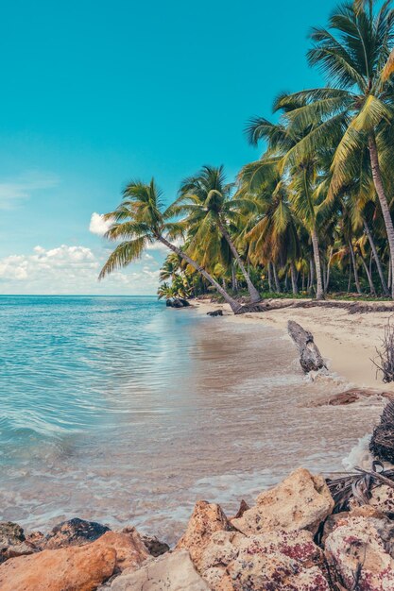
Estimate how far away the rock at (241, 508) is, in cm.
265.0
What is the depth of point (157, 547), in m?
2.504
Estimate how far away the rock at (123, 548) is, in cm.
226.6
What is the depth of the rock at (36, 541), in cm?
274.9
